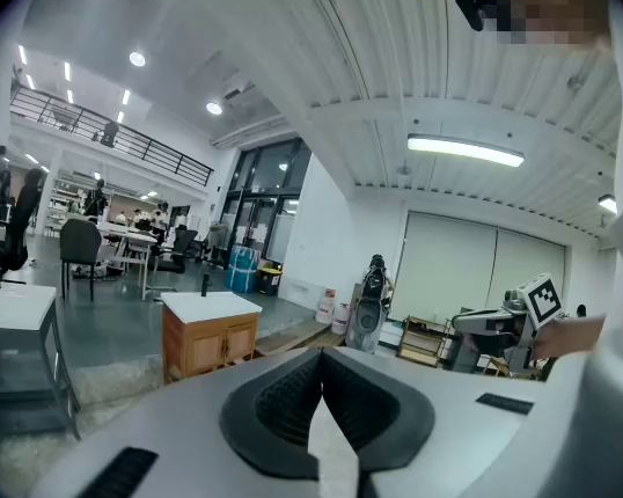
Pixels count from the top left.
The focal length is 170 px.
For the log: distance between the spot at x=468, y=206 and the cabinet seen at x=211, y=334 (metres)? No need to be exact.
=> 4.0
How far from the camera would you say the spot at x=416, y=111 is (metres)? No need to be exact.
=> 1.3
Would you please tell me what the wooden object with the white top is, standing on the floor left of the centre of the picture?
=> It is a low wooden cabinet with two doors.
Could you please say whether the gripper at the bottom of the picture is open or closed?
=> The gripper appears closed, with its black fingertips meeting.
The spot at x=193, y=206 closer than the spot at x=301, y=263? Return a boolean.
=> false
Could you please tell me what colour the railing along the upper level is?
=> The railing along the upper level is black.
